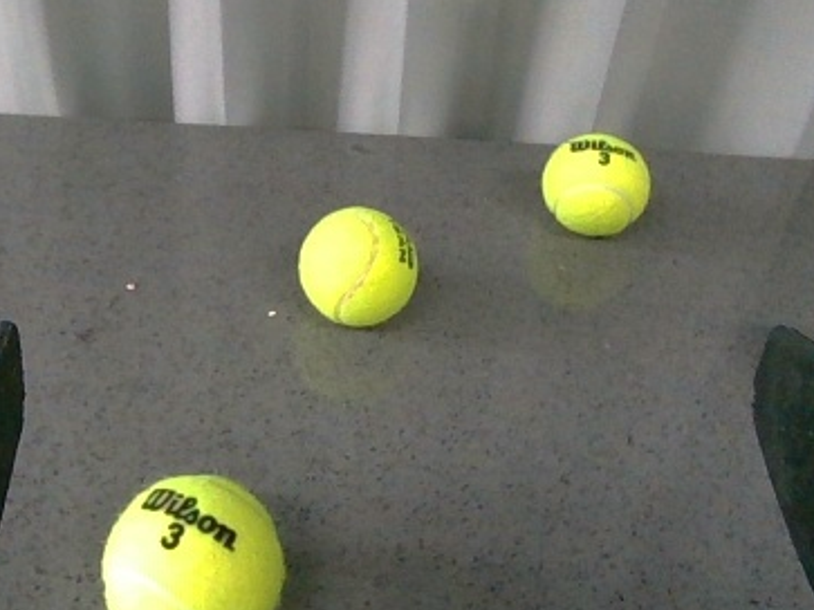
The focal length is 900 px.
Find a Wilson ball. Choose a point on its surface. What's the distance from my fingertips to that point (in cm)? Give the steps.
Where the fingertips would meet: pixel (378, 363), depth ≈ 10.2 cm
Wilson ball: pixel (191, 572), depth ≈ 31.5 cm
Ahead = object depth − fingertip depth = 31.5 − 10.2 = 21.3 cm
Right of the fingertips ≈ -4.7 cm
Down from the fingertips ≈ 11.9 cm
Total distance = √(ahead² + right² + down²) = √(21.3² + (-4.7)² + 11.9²) = 24.8 cm
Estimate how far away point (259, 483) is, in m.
0.42
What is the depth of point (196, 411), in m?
0.45
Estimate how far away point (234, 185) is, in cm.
64.8
